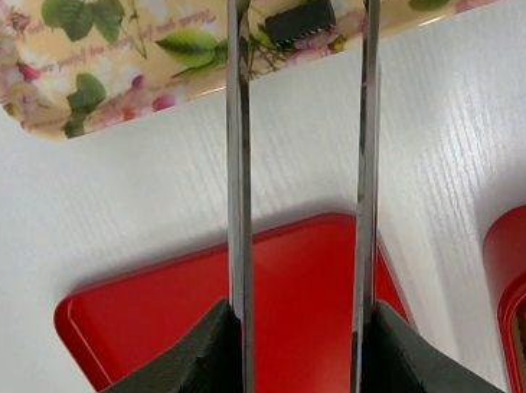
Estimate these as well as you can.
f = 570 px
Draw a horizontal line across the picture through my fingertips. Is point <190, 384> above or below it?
below
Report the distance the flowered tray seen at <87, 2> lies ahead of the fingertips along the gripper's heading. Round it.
0.14 metres
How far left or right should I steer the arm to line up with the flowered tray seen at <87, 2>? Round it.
0.09 metres left
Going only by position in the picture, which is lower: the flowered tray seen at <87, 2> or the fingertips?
the fingertips
